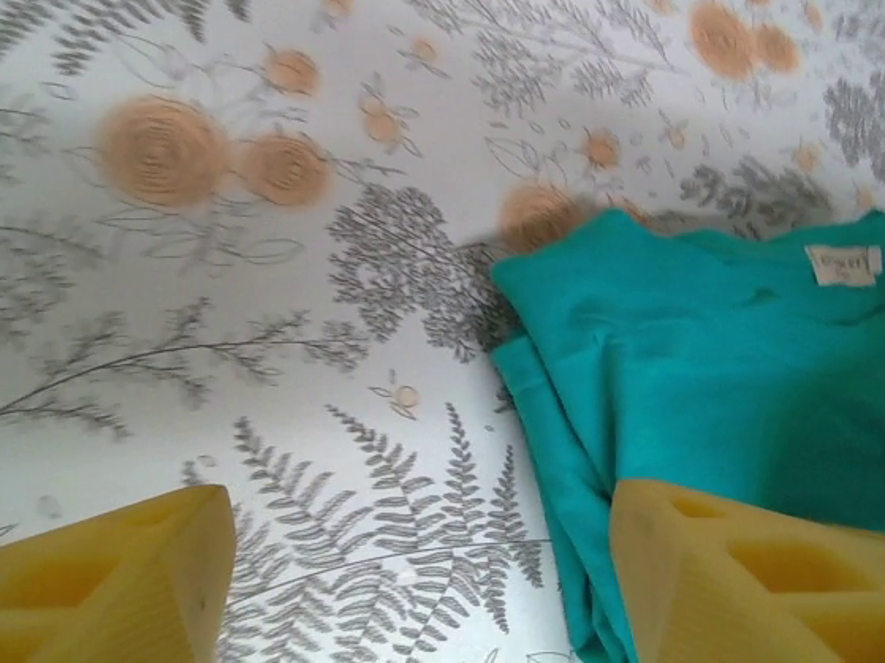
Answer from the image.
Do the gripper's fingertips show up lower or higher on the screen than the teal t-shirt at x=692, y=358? lower
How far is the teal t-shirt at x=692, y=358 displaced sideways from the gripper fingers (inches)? right 4
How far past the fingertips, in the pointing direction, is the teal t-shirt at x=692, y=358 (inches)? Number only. 4
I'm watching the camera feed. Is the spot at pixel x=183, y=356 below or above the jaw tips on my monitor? above
